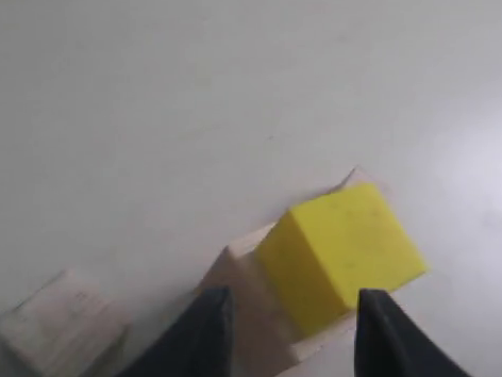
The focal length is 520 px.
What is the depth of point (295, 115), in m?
0.494
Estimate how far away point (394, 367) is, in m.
0.089
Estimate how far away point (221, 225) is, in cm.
40.8
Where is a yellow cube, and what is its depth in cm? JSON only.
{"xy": [340, 243], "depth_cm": 27.2}
